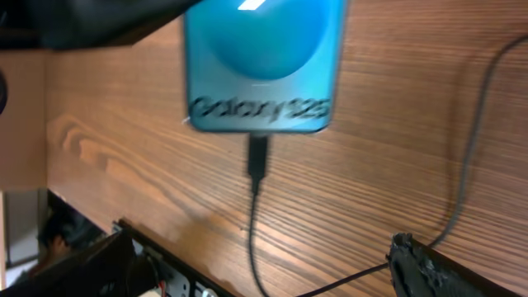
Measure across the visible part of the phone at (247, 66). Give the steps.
Actual size ≈ 6.8 cm
Edge pixels: (186, 66), (337, 66)
Size in the image = 337 - 186 = 151 px
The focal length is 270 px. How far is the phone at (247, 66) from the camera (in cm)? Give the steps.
Depth = focal length * actual size / size in the image = 270 * 6.8 / 151 = 12.2 cm
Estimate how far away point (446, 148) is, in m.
0.239
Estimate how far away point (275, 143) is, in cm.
33.6
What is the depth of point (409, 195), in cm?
25.9
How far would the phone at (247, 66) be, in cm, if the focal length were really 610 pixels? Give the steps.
Depth = focal length * actual size / size in the image = 610 * 6.8 / 151 = 27.5 cm
